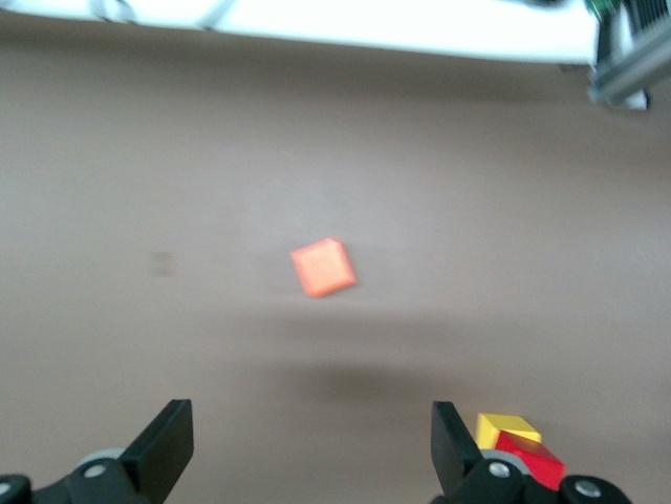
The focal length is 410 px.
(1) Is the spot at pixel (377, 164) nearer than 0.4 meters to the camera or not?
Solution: no
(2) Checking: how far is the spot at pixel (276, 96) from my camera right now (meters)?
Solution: 0.475
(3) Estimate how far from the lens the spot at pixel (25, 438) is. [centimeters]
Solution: 47.6
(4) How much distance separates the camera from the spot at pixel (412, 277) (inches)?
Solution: 18.7
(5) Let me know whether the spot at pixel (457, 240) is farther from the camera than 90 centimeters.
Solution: no
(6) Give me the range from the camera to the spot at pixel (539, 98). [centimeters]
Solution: 47.4
